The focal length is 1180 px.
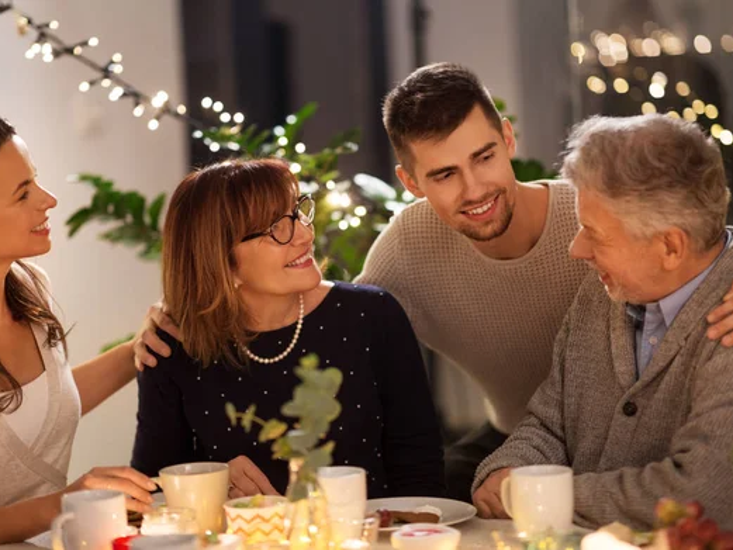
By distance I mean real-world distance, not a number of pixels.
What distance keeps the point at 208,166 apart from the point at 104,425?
2.84 metres

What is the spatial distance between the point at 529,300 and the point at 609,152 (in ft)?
2.90

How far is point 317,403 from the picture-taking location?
142 cm

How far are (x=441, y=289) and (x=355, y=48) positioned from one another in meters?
2.94

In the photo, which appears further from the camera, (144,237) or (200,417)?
(144,237)

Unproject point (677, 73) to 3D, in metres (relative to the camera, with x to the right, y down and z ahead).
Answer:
(1.17, -0.76, 4.43)

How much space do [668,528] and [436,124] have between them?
4.50 ft

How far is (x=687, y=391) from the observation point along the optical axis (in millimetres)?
2002

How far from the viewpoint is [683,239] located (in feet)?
6.44

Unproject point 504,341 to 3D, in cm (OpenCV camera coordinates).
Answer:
(34, 16, 287)

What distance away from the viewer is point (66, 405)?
2546 millimetres

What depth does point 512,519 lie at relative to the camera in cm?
186

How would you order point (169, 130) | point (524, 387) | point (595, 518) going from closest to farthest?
point (595, 518), point (524, 387), point (169, 130)

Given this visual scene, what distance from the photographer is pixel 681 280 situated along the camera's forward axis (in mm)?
2026

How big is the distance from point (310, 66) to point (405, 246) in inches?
115

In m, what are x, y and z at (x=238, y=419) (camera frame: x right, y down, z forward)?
(-0.27, 0.30, 2.44)

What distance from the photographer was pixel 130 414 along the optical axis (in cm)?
500

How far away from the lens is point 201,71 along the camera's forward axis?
5.35 metres

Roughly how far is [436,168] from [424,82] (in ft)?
0.66

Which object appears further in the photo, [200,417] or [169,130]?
[169,130]

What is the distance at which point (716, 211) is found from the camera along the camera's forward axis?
1973 mm

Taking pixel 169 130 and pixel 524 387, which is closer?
pixel 524 387

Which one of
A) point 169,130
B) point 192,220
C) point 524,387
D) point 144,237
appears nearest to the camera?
point 192,220
